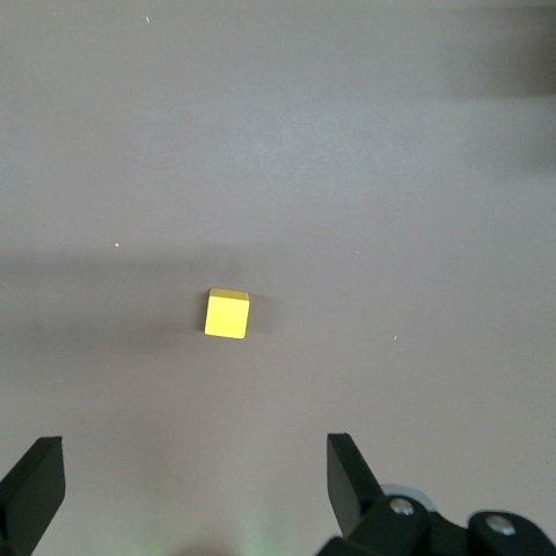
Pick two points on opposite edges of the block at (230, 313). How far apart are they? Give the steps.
Physical size ≈ 5.0 cm
Edge pixels: (206, 311), (248, 316)
Apparent size = √((248 − 206)² + (316 − 311)²) = 42 px
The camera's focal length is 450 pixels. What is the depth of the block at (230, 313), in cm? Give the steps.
Depth = focal length × physical size / apparent size = 450 × 5.0 / 42 = 53.6 cm
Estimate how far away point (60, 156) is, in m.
0.562
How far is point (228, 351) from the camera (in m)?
0.608
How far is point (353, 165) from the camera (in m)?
0.560
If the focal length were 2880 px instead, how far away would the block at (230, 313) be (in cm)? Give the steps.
Depth = focal length × physical size / apparent size = 2880 × 5.0 / 42 = 342.9 cm
